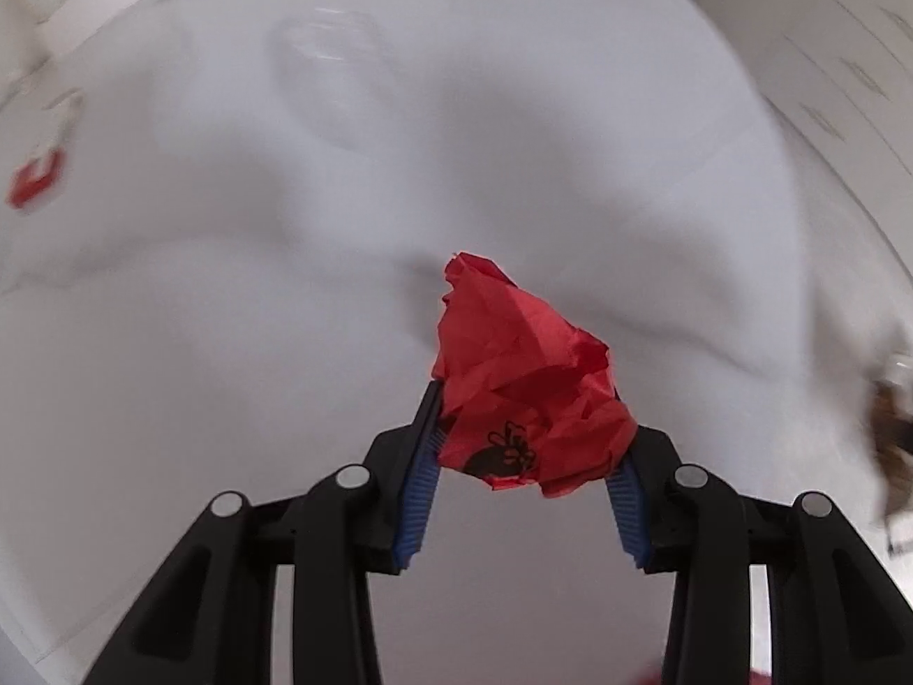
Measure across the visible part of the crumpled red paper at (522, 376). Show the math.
Real size ≈ 4.4 cm
Endpoints: (433, 366), (616, 388)
Size in pixels = √((616 - 433)² + (388 - 366)²) = 184 px
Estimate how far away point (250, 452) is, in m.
0.195
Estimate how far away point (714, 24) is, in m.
1.448
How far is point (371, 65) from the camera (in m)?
0.302
